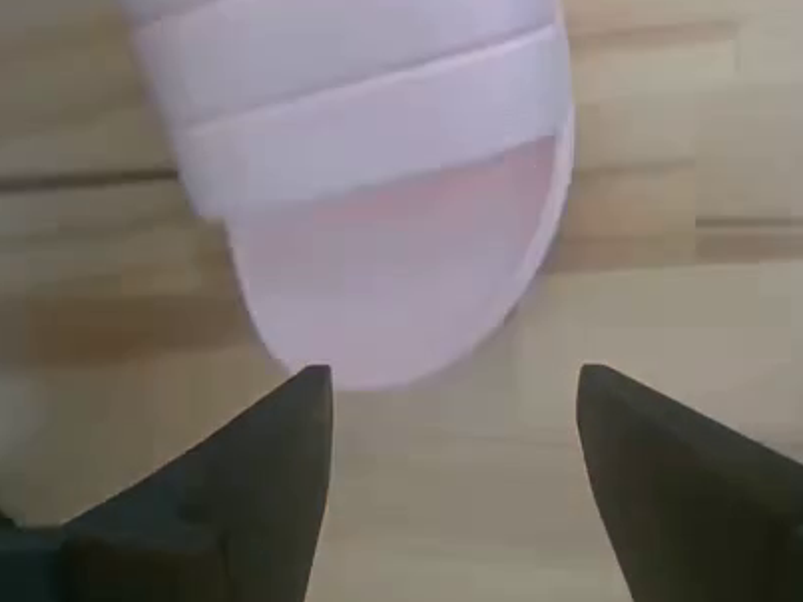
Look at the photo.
distance left right from fingers to the broad pink strap near (x=429, y=120) in inches? Format: JSON Use signs: + is right. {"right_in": -0.2}
distance left right from fingers to the pink slide near (x=353, y=40) in inches? Format: JSON Positive means right. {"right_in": -0.8}
If we only count the gripper's forward direction, how far is the pink slide near (x=353, y=40) from the fingertips in inches? Format: JSON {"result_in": 1.9}
